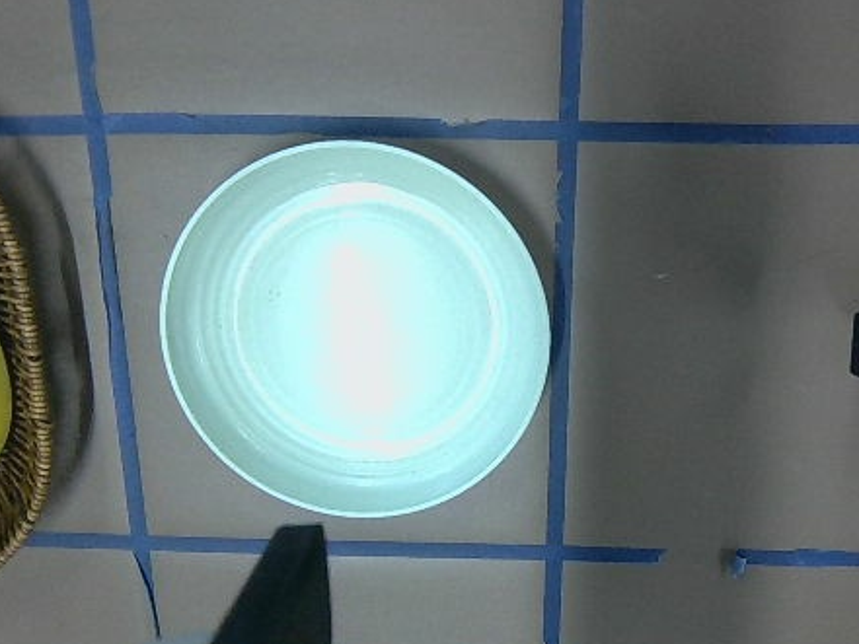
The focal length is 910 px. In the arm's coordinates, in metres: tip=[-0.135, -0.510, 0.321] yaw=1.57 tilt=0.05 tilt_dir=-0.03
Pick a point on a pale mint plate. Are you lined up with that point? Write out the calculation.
Pale mint plate: pixel (355, 310)
Going straight down, the gripper lands at: (570, 246)
Offset right in the image ~ -0.112 m
Offset up in the image ~ -0.030 m
Image right, in the arm's axes = (cos(yaw), sin(yaw)) = (cos(1.57), sin(1.57)) = (0.001, 1.000)
Image up, in the arm's axes = (-sin(yaw), cos(yaw)) = (-1.000, 0.001)
Move = offset right * image right + offset up * image up = -0.112 * (0.001, 1.000) + (-0.030) * (-1.000, 0.001) = (0.030, -0.112) m
Goal = tip + move = (-0.135, -0.510) + (0.030, -0.112) = (-0.105, -0.622) m
Length of the move = sqrt(0.030**2 + (-0.112)**2) = 0.116 m
Lined up (within 0.02 m)? 0.116 >= 0.02, so no
